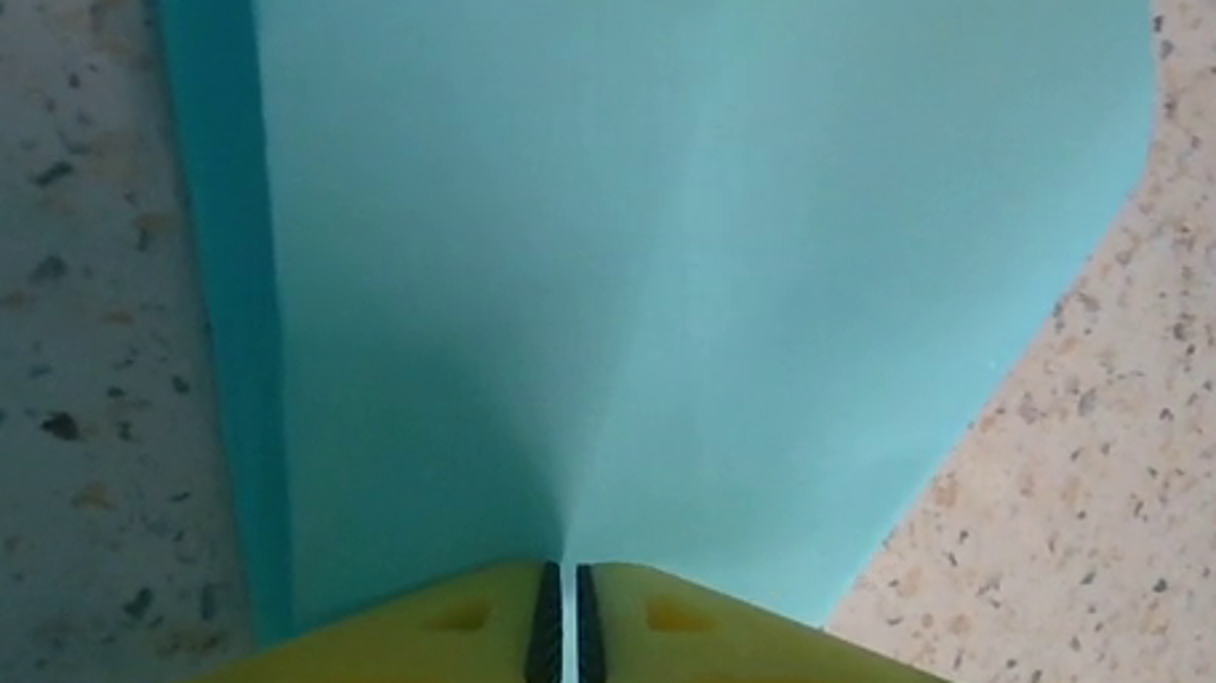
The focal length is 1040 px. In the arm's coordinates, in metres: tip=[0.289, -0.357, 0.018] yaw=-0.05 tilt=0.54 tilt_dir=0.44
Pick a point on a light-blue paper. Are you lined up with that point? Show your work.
Light-blue paper: pixel (673, 46)
Spot straight below the gripper: (534, 577)
Offset right in the picture ≈ 0.011 m
Offset up in the picture ≈ 0.050 m
Picture right, in the arm's axes = (cos(yaw), sin(yaw)) = (cos(-0.05), sin(-0.05)) = (0.999, -0.050)
Picture up, in the arm's axes = (-sin(yaw), cos(yaw)) = (0.050, 0.999)
Move = offset right × picture right + offset up × picture up = 0.011 × (0.999, -0.050) + 0.050 × (0.050, 0.999) = (0.013, 0.049) m
Goal = tip + move = (0.289, -0.357) + (0.013, 0.049) = (0.302, -0.308) m
Length of the move = √(0.013² + 0.049²) = 0.051 m
Lined up (within 0.02 m)? 0.051 ≥ 0.02, so no
